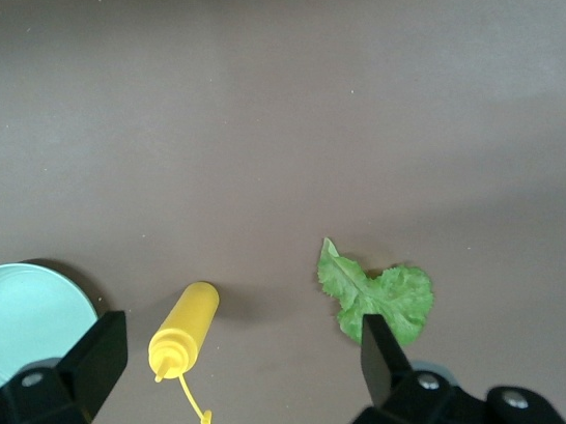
(1) Need to know: does aligning with the ruffled green lettuce leaf at column 380, row 300 require a leftward move of the jaws? (Y/N)
Solution: N
(2) How far must the end effector travel sideways and vertically to aim directly at the yellow squeeze bottle at column 186, row 332?
Solution: left by 7 cm, down by 12 cm
(3) Quick check: fingertips to the yellow squeeze bottle at column 186, row 332, along the approach axis, how far?
Solution: 22 cm
(4) Tell me how much farther the gripper must advance to line up with the ruffled green lettuce leaf at column 380, row 300.
Solution: 33 cm
